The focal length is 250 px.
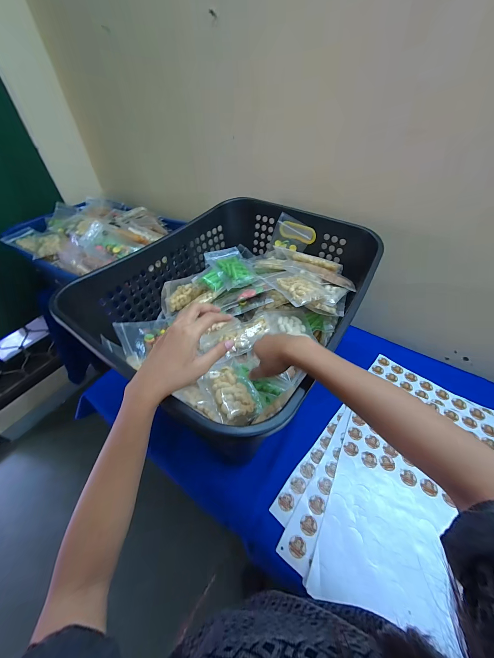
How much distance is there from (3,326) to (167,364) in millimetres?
1478

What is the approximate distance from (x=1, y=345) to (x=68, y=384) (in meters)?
0.394

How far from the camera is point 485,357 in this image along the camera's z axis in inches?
45.31

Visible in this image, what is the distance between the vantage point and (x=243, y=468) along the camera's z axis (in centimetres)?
54.9

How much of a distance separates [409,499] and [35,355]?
5.390 feet

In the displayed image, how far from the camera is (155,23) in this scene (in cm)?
66.9

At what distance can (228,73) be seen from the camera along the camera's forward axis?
0.597 m

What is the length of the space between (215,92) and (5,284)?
1.252m

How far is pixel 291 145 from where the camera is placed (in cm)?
63.8

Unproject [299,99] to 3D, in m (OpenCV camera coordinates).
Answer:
(0.125, -0.547, 0.590)

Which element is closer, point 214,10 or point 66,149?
point 214,10

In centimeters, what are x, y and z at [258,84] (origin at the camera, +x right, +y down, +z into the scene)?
(2.7, -59.1, 59.8)

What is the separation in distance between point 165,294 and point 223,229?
0.263 meters

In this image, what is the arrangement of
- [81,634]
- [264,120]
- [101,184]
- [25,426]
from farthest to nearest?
[25,426], [101,184], [264,120], [81,634]

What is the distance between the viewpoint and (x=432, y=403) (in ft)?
2.090

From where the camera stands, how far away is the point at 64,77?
930 millimetres

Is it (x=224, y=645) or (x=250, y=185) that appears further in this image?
(x=250, y=185)

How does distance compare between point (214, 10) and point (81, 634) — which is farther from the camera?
point (214, 10)

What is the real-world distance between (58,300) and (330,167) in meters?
0.661

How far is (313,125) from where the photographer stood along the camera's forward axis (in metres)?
0.601

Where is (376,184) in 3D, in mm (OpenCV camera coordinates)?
(299, -334, 571)

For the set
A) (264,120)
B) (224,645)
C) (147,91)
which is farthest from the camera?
(147,91)

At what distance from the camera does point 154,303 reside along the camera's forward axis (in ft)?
1.980
